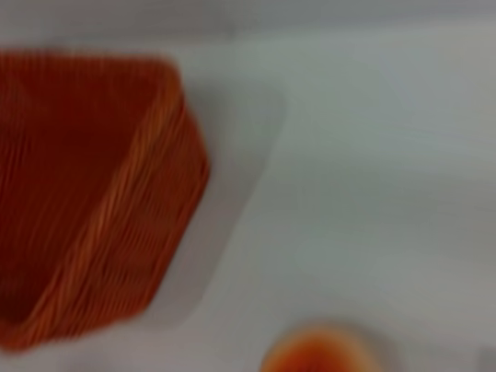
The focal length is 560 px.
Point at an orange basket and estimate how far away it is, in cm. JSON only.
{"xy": [88, 164], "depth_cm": 51.0}
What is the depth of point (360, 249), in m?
0.361
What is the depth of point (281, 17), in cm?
47.0
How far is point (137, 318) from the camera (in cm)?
40.4
